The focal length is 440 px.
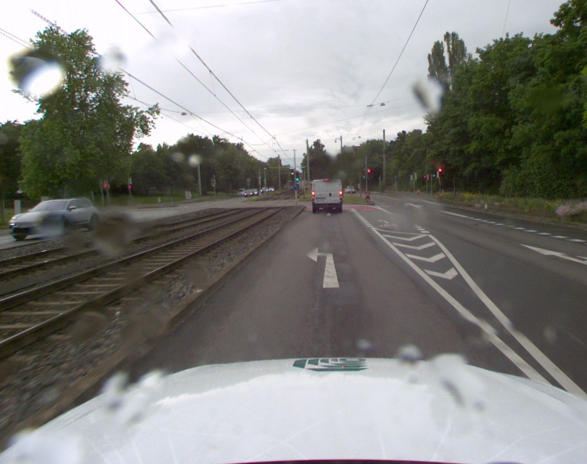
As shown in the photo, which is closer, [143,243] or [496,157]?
[143,243]

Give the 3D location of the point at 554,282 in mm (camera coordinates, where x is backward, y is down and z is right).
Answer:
(-6891, 784, 4155)

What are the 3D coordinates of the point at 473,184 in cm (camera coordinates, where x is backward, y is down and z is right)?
(-4018, -436, 1687)

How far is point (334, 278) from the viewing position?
7.75m

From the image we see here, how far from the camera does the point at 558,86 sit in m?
22.3

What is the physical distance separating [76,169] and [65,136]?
2.82 m

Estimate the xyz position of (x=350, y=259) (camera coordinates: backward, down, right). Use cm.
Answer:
(-974, 58, 127)

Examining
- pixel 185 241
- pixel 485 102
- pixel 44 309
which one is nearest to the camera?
pixel 44 309

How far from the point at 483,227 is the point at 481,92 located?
78.4ft

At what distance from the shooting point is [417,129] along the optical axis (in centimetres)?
7354

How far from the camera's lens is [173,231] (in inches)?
807

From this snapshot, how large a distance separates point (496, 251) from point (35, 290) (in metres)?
9.50

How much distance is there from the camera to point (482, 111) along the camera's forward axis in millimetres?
33367

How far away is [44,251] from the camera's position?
48.0 feet

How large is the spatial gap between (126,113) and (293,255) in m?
34.4

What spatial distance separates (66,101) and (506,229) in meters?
36.3

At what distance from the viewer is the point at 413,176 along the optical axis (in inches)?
2168

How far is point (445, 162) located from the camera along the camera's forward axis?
41746 millimetres

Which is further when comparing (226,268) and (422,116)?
(422,116)

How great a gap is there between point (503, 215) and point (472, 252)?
574 inches

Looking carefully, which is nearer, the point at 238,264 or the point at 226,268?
the point at 226,268

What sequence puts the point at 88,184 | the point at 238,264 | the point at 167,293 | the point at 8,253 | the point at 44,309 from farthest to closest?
the point at 88,184 → the point at 8,253 → the point at 238,264 → the point at 44,309 → the point at 167,293

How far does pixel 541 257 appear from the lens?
363 inches
